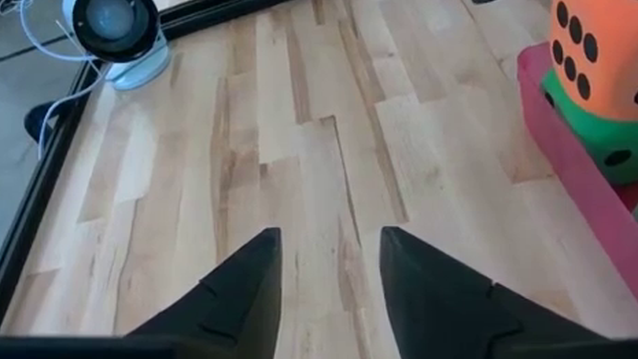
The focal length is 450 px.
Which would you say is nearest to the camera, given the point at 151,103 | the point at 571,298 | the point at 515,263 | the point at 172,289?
the point at 571,298

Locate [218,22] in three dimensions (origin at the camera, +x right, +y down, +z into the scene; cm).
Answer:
(-15.8, -24.7, 68.1)

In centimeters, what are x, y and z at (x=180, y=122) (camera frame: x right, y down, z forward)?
(-17.5, -7.1, 54.6)

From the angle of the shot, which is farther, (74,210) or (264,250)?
(74,210)

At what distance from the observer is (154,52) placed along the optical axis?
644 mm

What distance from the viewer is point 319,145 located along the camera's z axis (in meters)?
0.46

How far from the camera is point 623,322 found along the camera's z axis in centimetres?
29.2

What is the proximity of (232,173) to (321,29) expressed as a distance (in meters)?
0.25

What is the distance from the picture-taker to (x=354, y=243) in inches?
14.84

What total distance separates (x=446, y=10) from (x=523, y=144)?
233mm

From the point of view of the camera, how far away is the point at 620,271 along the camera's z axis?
0.31 m

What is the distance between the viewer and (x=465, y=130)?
42.0 cm

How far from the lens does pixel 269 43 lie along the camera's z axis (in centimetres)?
60.5

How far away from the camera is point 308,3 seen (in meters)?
0.65

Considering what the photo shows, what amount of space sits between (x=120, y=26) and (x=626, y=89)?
21.86 inches

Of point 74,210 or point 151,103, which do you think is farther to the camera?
point 151,103

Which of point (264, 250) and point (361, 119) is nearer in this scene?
point (264, 250)

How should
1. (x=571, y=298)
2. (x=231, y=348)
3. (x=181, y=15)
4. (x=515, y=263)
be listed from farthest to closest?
(x=181, y=15)
(x=515, y=263)
(x=571, y=298)
(x=231, y=348)

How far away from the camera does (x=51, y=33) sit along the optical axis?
3.04m

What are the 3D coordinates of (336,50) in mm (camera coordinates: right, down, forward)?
(21, -163, 554)

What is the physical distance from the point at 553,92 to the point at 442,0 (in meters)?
0.30

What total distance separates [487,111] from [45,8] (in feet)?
12.98

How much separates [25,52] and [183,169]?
11.029 ft
